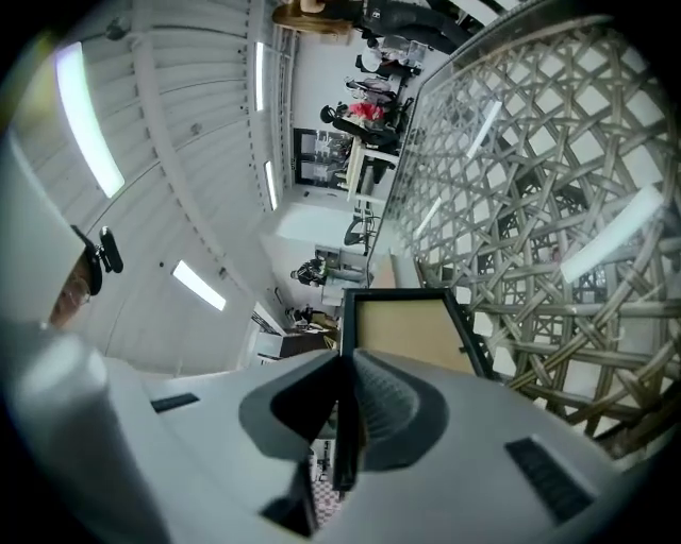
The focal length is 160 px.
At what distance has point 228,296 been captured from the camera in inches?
113.03

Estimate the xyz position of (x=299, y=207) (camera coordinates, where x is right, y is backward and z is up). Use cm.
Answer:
(-135.6, -430.8, 179.8)

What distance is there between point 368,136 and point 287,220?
3.16m

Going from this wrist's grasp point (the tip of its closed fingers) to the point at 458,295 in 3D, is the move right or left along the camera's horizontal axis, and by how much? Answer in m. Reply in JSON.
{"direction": "right", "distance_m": 0.128}

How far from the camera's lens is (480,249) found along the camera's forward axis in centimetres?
13.1

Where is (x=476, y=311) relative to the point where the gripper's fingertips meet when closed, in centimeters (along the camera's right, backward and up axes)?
(13.0, -1.9, 1.3)

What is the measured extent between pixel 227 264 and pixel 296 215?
7.418 feet

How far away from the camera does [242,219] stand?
2.93 meters

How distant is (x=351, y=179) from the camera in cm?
150.7

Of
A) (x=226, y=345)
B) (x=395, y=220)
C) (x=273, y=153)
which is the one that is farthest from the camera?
(x=273, y=153)

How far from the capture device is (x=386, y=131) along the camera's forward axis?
1325mm

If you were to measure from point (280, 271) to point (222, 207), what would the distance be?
2.73 metres

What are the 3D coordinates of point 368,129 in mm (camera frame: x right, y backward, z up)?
(231, -1367, 1507)

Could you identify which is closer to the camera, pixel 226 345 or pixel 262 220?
pixel 226 345

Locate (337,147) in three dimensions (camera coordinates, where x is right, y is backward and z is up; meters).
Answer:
(-0.149, -2.245, 2.028)

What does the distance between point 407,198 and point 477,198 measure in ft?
0.70

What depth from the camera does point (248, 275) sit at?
3571mm

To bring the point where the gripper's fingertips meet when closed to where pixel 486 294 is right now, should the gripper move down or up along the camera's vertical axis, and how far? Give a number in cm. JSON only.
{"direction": "up", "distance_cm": 3.1}

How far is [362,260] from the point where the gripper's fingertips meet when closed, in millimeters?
3691

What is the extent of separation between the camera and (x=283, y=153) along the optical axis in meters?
3.72

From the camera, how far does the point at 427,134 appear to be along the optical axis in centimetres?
24.7

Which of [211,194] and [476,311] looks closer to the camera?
[476,311]

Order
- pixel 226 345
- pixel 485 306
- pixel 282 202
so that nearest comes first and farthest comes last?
pixel 485 306
pixel 226 345
pixel 282 202

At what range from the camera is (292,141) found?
11.983ft

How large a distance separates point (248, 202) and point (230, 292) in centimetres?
198.3

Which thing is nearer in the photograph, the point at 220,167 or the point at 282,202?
the point at 220,167

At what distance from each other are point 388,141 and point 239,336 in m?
4.43
